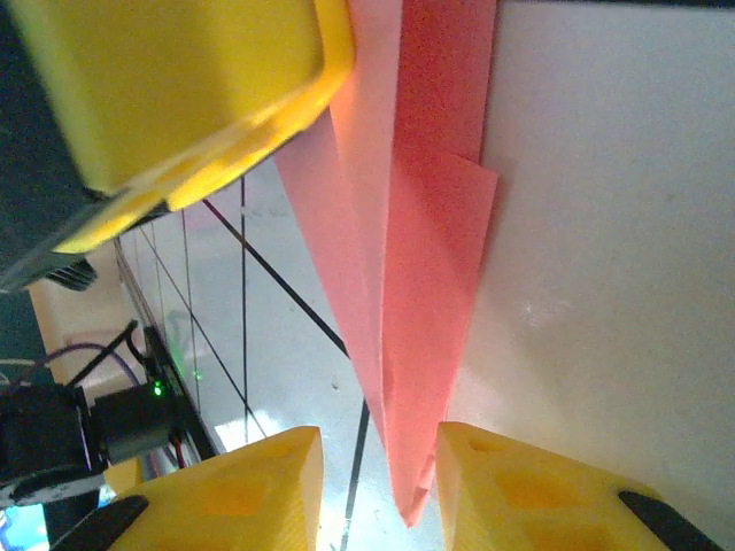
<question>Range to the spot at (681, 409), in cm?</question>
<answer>6.6 cm</answer>
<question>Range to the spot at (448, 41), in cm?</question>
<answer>8.1 cm</answer>
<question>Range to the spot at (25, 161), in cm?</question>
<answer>6.3 cm</answer>
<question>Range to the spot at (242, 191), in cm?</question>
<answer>19.2 cm</answer>
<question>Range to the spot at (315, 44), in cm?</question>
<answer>6.8 cm</answer>
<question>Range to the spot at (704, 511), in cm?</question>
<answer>6.6 cm</answer>
